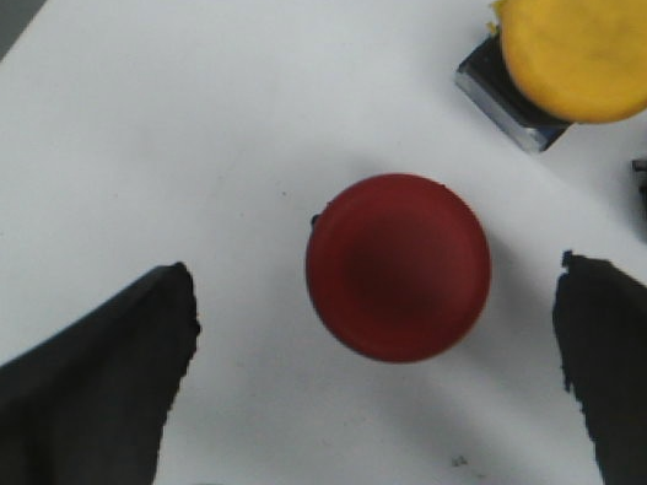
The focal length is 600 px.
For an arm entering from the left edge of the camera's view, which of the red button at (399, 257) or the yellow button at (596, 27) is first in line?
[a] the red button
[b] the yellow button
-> [a]
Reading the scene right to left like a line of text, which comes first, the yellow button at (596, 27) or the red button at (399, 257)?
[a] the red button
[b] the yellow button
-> [b]
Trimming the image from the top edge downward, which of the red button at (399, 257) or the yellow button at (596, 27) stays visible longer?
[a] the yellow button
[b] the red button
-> [b]
